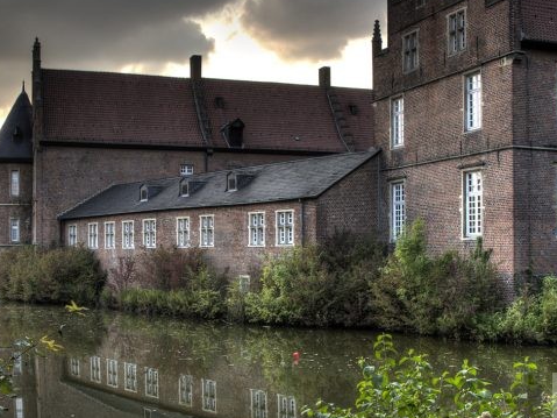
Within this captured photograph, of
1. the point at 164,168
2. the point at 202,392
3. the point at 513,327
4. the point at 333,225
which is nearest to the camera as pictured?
the point at 202,392

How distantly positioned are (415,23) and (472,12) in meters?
2.67

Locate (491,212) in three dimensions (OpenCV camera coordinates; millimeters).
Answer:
(5291, 87, 22537)

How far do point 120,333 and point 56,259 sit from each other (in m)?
14.3

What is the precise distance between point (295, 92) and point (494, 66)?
26.2m

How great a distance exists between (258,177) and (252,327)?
7762 mm

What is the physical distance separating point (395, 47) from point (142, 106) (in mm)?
19975

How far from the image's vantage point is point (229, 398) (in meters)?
12.8

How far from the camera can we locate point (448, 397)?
39.1 feet

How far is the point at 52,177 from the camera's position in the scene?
41.3 m

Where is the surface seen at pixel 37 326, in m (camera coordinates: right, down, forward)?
(-6.65, 3.25, 24.53)

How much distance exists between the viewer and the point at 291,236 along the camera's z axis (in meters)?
26.7

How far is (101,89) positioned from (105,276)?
37.5 ft

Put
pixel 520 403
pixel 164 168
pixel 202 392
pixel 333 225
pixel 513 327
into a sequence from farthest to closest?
pixel 164 168 → pixel 333 225 → pixel 513 327 → pixel 202 392 → pixel 520 403

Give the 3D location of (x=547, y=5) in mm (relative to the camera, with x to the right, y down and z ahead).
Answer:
(6783, -5145, 22932)

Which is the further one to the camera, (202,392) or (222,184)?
(222,184)

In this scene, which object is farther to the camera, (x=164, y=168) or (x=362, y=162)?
(x=164, y=168)

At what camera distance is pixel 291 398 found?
12.7 m

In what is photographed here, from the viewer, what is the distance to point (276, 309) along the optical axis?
24269 mm

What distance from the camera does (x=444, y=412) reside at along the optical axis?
6172mm

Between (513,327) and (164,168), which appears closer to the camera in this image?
(513,327)

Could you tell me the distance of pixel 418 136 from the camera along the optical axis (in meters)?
25.7

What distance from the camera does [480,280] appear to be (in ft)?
70.0
